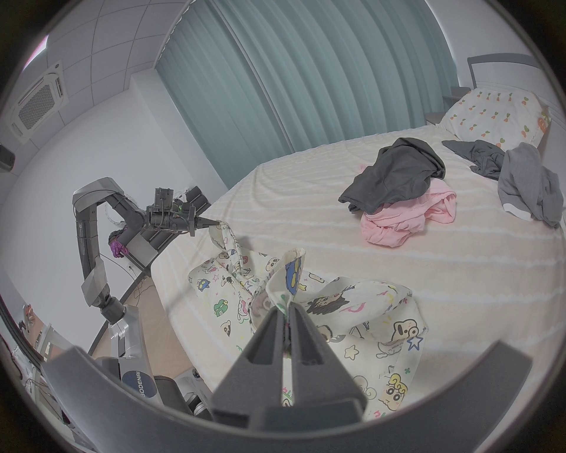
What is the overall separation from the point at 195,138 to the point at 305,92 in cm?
203.0

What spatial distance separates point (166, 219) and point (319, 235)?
435 millimetres

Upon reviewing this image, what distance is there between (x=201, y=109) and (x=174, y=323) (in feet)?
8.31

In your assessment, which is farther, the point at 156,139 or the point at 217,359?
the point at 156,139

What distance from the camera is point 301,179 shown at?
2.485ft

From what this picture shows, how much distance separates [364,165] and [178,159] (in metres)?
2.69

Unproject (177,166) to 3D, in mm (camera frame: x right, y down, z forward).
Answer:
(-1731, -990, 2108)

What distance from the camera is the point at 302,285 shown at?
11.40 inches

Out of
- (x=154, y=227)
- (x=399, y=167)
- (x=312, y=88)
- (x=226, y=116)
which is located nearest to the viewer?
(x=399, y=167)

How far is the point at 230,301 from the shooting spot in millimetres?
332

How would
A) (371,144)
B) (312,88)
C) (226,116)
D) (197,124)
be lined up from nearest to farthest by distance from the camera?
(371,144)
(312,88)
(226,116)
(197,124)

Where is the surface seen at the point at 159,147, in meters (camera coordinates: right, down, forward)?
(-1.962, -1.266, 1.829)

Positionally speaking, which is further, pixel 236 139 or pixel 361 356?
pixel 236 139

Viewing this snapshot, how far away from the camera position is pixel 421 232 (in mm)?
254

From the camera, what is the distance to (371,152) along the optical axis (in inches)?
25.53

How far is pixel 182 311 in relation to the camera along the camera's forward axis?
391mm

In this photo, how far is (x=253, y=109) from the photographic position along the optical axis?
4.680ft

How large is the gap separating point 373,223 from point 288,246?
0.734 ft

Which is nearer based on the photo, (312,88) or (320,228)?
(320,228)

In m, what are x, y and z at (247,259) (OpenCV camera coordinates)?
(-0.100, 0.094, 0.424)

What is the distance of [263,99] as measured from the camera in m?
1.31

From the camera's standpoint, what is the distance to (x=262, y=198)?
78.4 centimetres

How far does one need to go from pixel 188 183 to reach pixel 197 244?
2127 mm
